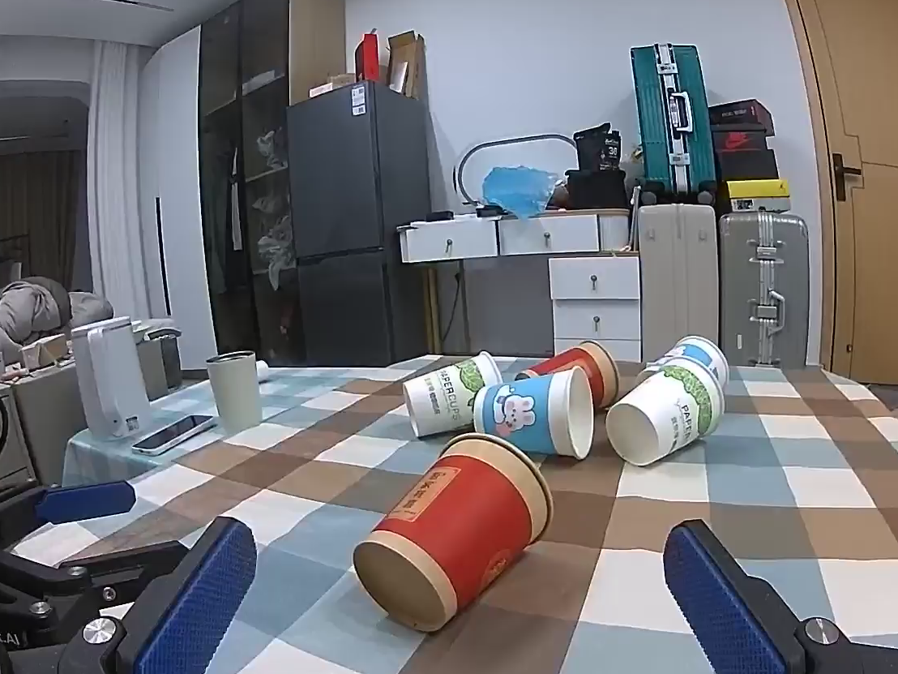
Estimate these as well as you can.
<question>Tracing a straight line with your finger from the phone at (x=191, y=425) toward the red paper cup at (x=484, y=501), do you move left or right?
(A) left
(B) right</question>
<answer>B</answer>
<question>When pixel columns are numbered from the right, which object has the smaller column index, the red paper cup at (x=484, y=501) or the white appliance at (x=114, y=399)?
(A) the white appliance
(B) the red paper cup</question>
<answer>B</answer>
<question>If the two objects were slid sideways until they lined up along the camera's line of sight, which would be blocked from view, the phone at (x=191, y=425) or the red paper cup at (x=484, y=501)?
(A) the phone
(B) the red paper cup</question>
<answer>A</answer>
